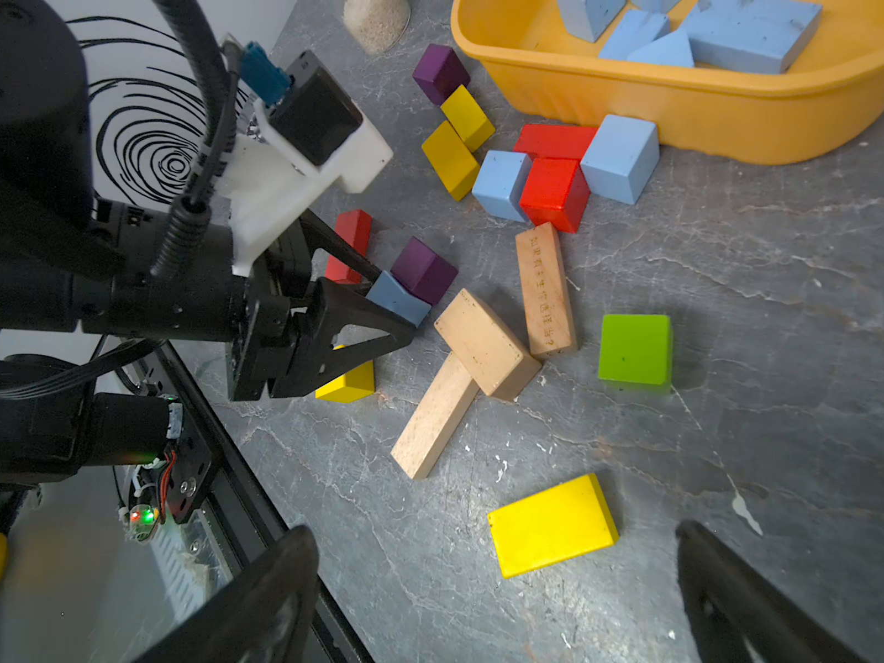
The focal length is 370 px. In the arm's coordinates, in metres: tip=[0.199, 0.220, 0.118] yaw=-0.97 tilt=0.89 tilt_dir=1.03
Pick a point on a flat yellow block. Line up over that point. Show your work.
Flat yellow block: at (552, 526)
Where the gripper would land: (590, 506)
Gap right in the image: about -0.020 m
Gap up in the image: about -0.009 m
Image right, in the arm's axes = (cos(yaw), sin(yaw)) = (cos(-0.97), sin(-0.97)) = (0.565, -0.825)
Image up, in the arm's axes = (-sin(yaw), cos(yaw)) = (0.825, 0.565)
Move = gap right * image right + gap up * image up = -0.020 * (0.565, -0.825) + (-0.009) * (0.825, 0.565) = (-0.019, 0.011) m
Target = tip + move = (0.199, 0.220) + (-0.019, 0.011) = (0.180, 0.231) m
Length of the move = sqrt((-0.019)^2 + 0.011^2) = 0.022 m
Lined up already (within 0.02 m)? 0.022 >= 0.02, so no
